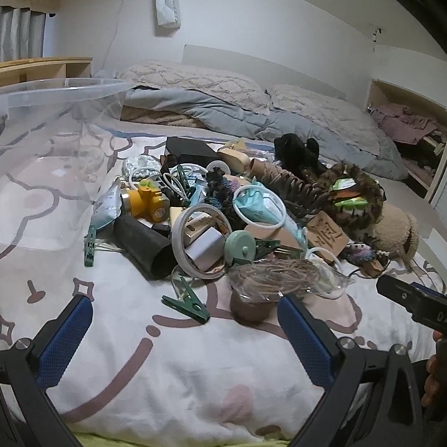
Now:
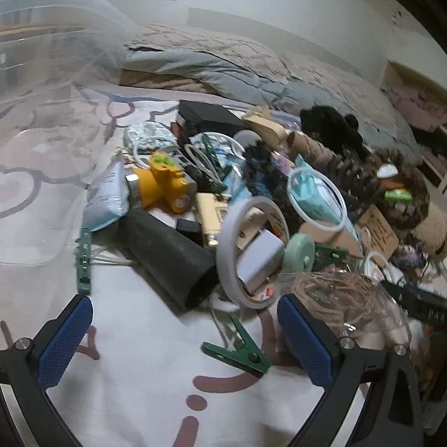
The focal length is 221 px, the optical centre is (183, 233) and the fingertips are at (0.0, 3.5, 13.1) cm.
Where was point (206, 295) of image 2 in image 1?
[170, 272]
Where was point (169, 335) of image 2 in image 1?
[140, 291]
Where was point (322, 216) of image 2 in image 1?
[262, 218]
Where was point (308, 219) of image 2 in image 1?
[248, 221]
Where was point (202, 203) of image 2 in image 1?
[172, 213]
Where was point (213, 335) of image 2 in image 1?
[170, 293]
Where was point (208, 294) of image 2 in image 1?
[170, 271]
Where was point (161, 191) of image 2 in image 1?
[144, 205]
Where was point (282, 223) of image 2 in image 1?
[225, 223]
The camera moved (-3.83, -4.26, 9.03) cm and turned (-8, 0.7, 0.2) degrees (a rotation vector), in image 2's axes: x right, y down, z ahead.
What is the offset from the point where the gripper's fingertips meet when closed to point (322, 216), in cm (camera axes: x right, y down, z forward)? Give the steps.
In image 1: (262, 218)
Lens distortion: too large to triangulate
Estimated depth ≈ 19.5 cm
Right of the camera ≈ 14.4 cm
Down from the camera ≈ -1.8 cm
Offset = (right, down, depth) − fingertips = (14.4, -1.8, 19.5) − (0.0, 3.5, 13.1) = (14.4, -5.3, 6.4) cm
Between the fingers? no
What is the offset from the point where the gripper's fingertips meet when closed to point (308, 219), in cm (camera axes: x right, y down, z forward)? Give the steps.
In image 1: (248, 221)
Lens distortion: too large to triangulate
Estimated depth ≈ 18.2 cm
Right of the camera ≈ 11.7 cm
Down from the camera ≈ -1.3 cm
Offset = (right, down, depth) − fingertips = (11.7, -1.3, 18.2) − (0.0, 3.5, 13.1) = (11.7, -4.8, 5.1) cm
Between the fingers? no
